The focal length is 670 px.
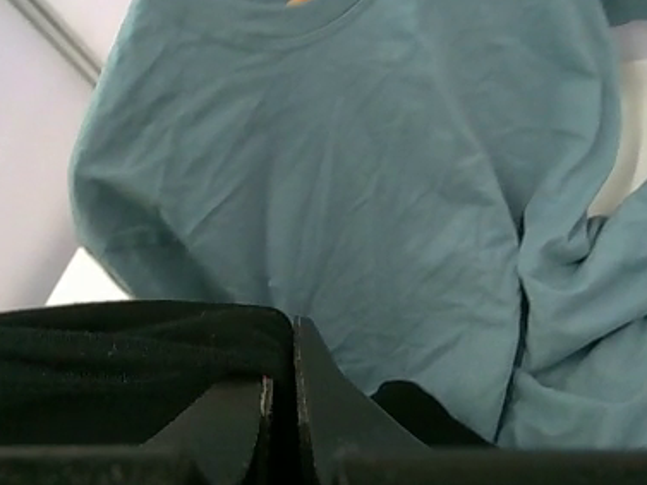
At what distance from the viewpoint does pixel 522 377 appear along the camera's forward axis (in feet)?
1.674

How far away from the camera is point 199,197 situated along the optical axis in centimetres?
42.4

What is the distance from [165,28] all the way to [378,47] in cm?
14.9

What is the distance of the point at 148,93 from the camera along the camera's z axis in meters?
0.391

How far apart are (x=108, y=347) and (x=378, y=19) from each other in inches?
14.73

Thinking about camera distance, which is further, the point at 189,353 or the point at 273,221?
the point at 273,221

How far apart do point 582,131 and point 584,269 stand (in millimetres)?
110

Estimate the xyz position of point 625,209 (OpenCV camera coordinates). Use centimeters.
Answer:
(23.2, -2.5, 52.7)

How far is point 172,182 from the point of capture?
0.412 m

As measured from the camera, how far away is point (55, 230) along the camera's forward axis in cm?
99.9

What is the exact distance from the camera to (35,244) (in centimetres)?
97.3

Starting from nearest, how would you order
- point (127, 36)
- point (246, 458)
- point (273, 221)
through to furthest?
point (246, 458) → point (127, 36) → point (273, 221)

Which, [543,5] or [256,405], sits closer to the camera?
[256,405]

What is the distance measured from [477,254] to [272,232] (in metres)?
0.168

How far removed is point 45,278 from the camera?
990 millimetres

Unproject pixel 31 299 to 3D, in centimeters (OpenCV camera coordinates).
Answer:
(-43.2, 8.4, 97.2)

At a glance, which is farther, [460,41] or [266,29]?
[460,41]

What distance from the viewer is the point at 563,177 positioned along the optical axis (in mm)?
527

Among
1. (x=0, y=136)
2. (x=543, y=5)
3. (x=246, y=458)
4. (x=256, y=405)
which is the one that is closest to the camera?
(x=246, y=458)

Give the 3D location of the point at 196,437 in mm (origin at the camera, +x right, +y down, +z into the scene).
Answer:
(-16, 24, 82)

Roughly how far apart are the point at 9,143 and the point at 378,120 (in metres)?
0.664

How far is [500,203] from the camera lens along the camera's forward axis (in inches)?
20.44
